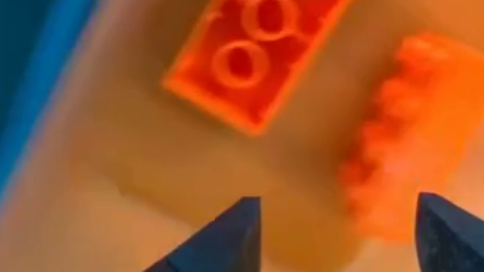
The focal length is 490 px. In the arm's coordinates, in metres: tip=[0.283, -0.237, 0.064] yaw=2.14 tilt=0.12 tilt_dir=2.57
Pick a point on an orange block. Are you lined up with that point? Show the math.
Orange block: pixel (433, 98)
Going straight down, the gripper lands at: (303, 123)
Error right in the image ≈ 0.039 m
Error up in the image ≈ 0.013 m
Image right, in the arm's axes = (cos(yaw), sin(yaw)) = (cos(2.14), sin(2.14)) = (-0.539, 0.842)
Image up, in the arm's axes = (-sin(yaw), cos(yaw)) = (-0.842, -0.539)
Move = error right × image right + error up × image up = 0.039 × (-0.539, 0.842) + 0.013 × (-0.842, -0.539) = (-0.032, 0.026) m
New position = tip + move = (0.283, -0.237) + (-0.032, 0.026) = (0.251, -0.211) m
Length of the move = √((-0.032)² + 0.026²) = 0.041 m
Lined up (within 0.02 m)? 0.041 ≥ 0.02, so no
